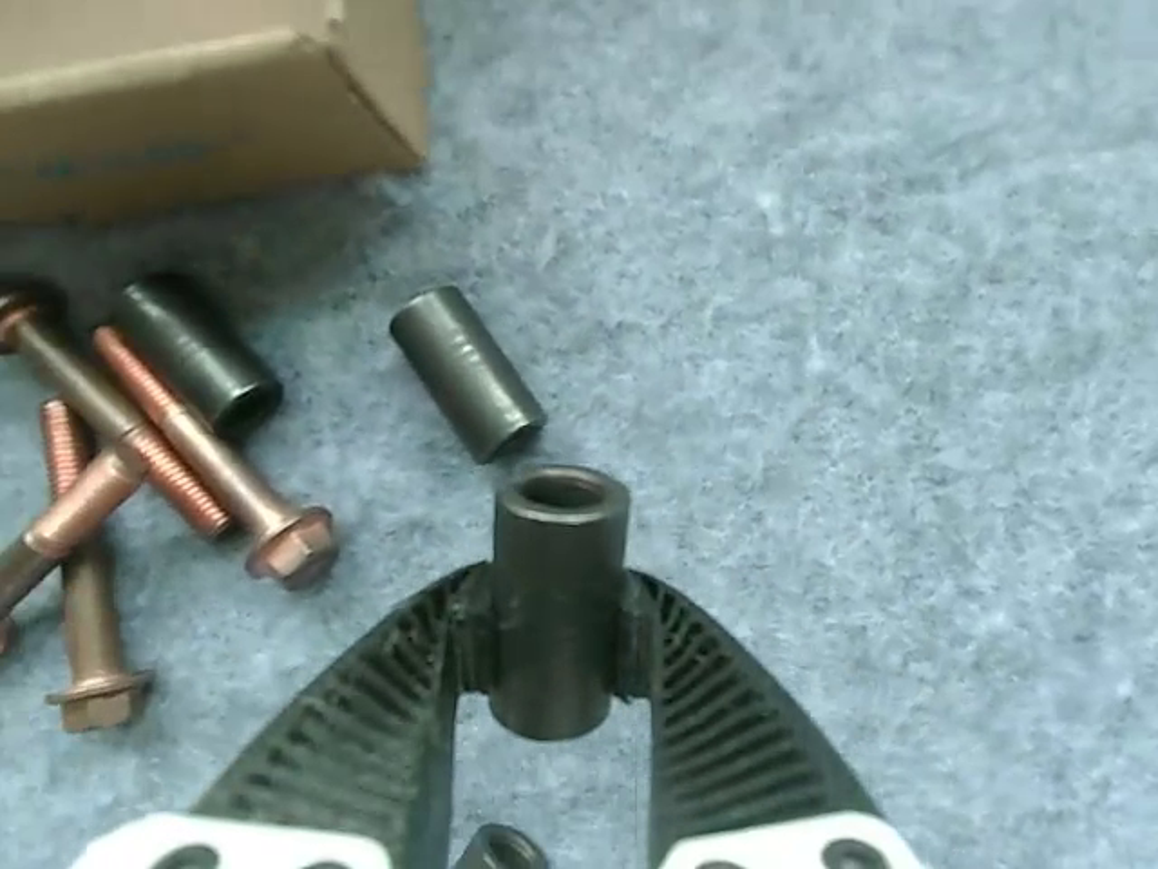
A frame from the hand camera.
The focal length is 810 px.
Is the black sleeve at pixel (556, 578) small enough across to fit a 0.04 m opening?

Yes.

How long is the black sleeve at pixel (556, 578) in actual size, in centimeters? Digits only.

3.8

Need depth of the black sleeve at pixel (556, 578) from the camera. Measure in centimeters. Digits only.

10.6

